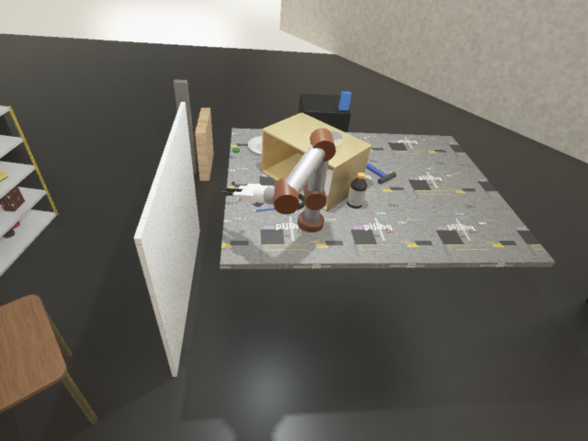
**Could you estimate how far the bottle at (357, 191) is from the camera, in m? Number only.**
1.53

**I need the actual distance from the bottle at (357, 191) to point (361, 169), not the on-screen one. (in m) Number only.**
0.13

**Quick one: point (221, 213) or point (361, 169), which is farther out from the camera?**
point (221, 213)

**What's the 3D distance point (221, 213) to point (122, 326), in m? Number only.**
1.04

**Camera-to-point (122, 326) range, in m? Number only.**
1.95

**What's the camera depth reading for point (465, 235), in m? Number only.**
1.52

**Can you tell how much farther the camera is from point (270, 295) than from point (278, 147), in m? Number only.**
0.44

